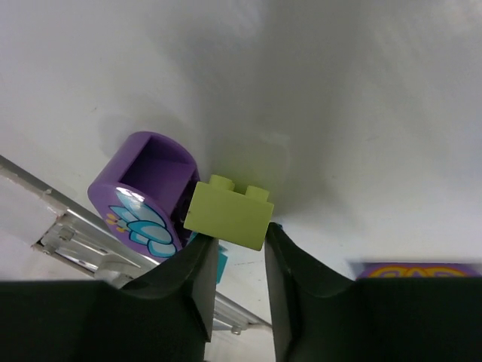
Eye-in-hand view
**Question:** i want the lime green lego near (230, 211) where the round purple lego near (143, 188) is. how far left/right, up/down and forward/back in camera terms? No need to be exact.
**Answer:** 34 millimeters to the left, then 9 millimeters up, then 2 millimeters back

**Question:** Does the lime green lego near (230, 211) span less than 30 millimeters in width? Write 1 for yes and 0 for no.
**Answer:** 1

